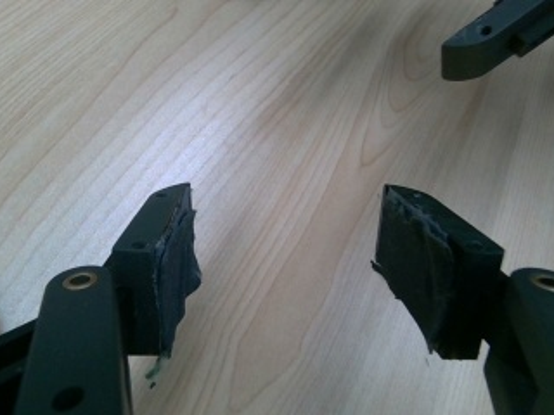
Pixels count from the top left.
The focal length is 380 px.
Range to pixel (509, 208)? 8.5 inches
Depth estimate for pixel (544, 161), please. 9.4 inches
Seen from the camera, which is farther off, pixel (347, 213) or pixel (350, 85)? Pixel (350, 85)
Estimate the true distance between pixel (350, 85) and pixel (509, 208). 4.4 inches
